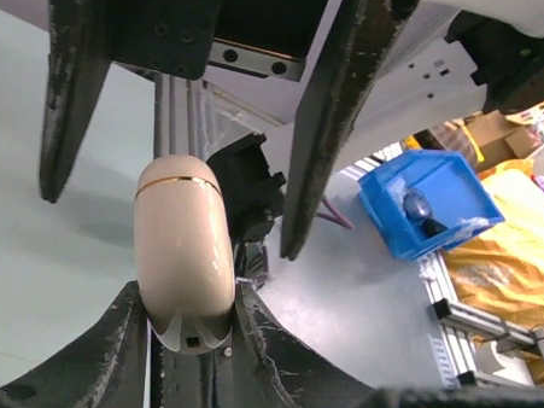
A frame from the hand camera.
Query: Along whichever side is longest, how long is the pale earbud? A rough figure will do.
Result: approx. 5 centimeters
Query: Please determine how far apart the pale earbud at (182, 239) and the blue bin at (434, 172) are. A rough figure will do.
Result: approx. 97 centimeters
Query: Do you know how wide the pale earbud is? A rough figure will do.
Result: approx. 2 centimeters
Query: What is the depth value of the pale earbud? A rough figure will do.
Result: approx. 11 centimeters
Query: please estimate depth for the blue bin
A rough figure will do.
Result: approx. 96 centimeters
